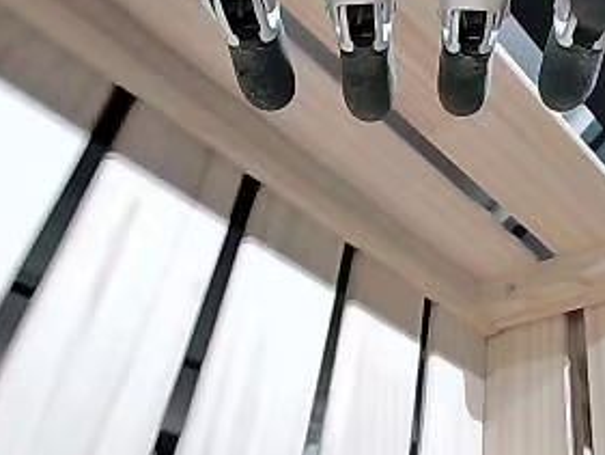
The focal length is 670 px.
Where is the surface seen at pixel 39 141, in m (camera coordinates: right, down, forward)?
(-0.109, -0.036, 0.315)

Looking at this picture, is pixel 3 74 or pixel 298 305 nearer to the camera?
pixel 3 74

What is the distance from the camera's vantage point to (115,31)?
1.127 ft

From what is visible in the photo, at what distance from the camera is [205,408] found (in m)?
0.318

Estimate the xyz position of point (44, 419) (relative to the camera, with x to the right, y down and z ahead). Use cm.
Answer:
(-9.6, 7.3, 27.5)

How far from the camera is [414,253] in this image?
17.24 inches

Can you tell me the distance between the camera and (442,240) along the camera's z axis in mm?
431

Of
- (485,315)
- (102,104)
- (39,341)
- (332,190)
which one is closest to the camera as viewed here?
(39,341)

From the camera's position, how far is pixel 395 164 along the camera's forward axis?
1.282 ft

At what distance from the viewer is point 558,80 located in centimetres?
15.7

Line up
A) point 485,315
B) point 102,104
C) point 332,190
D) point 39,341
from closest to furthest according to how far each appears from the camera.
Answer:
point 39,341 → point 102,104 → point 332,190 → point 485,315

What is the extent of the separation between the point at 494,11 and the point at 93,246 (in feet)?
0.713

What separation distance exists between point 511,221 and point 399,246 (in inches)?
2.92

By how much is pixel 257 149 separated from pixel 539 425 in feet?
0.825

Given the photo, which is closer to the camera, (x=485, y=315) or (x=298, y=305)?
(x=298, y=305)

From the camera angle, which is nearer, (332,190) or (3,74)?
(3,74)

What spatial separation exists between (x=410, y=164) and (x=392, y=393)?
0.140 metres

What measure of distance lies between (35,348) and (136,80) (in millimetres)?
142

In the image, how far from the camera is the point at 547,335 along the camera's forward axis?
0.452 meters

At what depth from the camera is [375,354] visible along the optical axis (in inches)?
16.03

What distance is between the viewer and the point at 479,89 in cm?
16.6

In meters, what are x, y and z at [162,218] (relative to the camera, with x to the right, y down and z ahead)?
(-0.065, -0.003, 0.339)

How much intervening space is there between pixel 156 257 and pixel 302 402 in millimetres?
105
